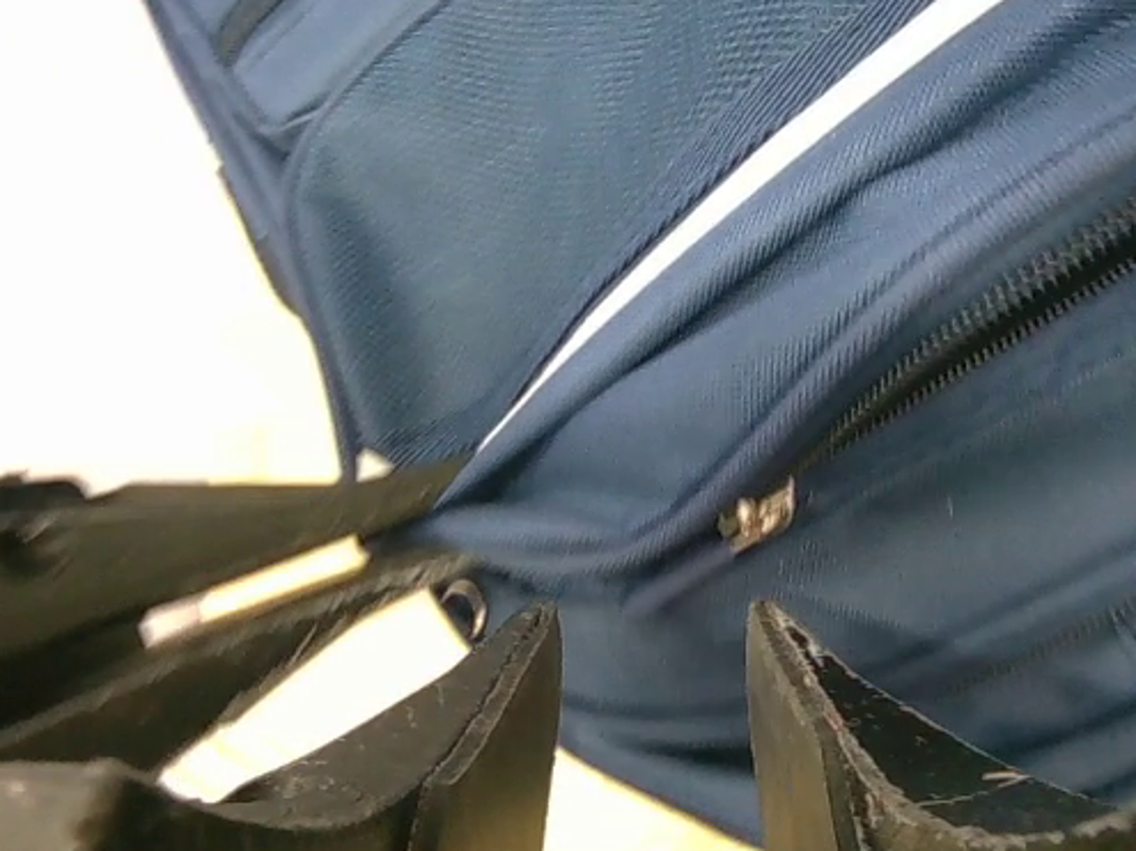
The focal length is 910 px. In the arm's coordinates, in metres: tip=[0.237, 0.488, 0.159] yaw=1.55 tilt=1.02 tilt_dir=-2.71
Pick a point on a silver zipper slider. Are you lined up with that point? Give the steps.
Silver zipper slider: at (756, 521)
Going straight down, the gripper lands at: (734, 609)
Error right in the image ≈ 0.015 m
Error up in the image ≈ 0.016 m
Image right, in the arm's axes = (cos(yaw), sin(yaw)) = (cos(1.55), sin(1.55)) = (0.021, 1.000)
Image up, in the arm's axes = (-sin(yaw), cos(yaw)) = (-1.000, 0.021)
Move = error right * image right + error up * image up = 0.015 * (0.021, 1.000) + 0.016 * (-1.000, 0.021) = (-0.016, 0.015) m
Goal = tip + move = (0.237, 0.488) + (-0.016, 0.015) = (0.221, 0.503) m
Distance to move = sqrt((-0.016)^2 + 0.015^2) = 0.022 m
Lined up (within 0.02 m)? 0.022 >= 0.02, so no
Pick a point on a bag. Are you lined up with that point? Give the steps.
Bag: at (907, 294)
Going straight down, the gripper lands at: (734, 609)
Error right in the image ≈ 0.047 m
Error up in the image ≈ 0.046 m
Image right, in the arm's axes = (cos(yaw), sin(yaw)) = (cos(1.55), sin(1.55)) = (0.021, 1.000)
Image up, in the arm's axes = (-sin(yaw), cos(yaw)) = (-1.000, 0.021)
Move = error right * image right + error up * image up = 0.047 * (0.021, 1.000) + 0.046 * (-1.000, 0.021) = (-0.045, 0.048) m
Goal = tip + move = (0.237, 0.488) + (-0.045, 0.048) = (0.192, 0.536) m
Distance to move = sqrt((-0.045)^2 + 0.048^2) = 0.066 m
Lined up (within 0.02 m)? 0.066 >= 0.02, so no
